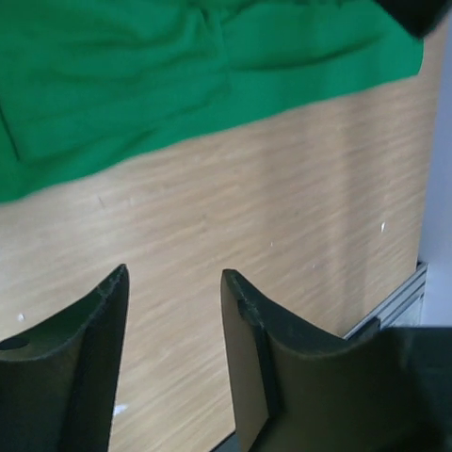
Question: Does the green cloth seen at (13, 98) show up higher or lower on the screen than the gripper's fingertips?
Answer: The green cloth seen at (13, 98) is higher in the shot.

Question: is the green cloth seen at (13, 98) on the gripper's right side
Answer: No

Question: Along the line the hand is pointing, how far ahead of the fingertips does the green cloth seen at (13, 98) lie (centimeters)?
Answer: 11.5 cm ahead.

